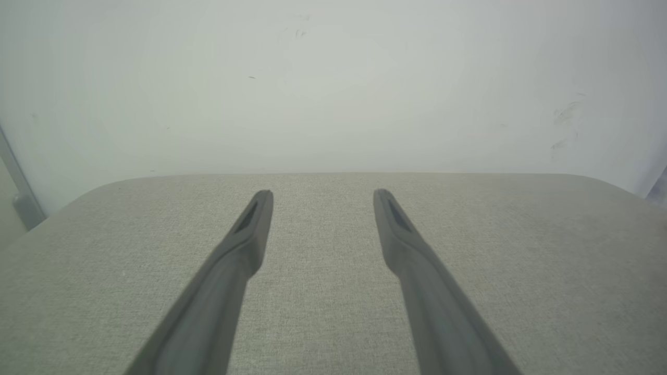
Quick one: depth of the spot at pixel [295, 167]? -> It's about 67 centimeters away.
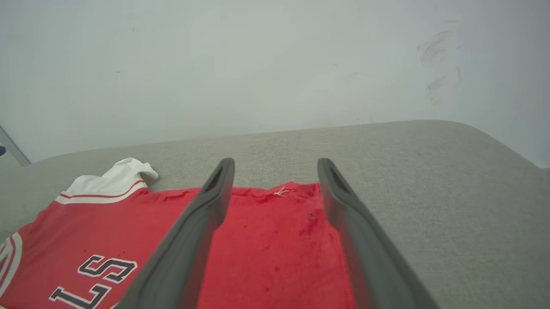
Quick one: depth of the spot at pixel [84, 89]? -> It's about 61 centimeters away.
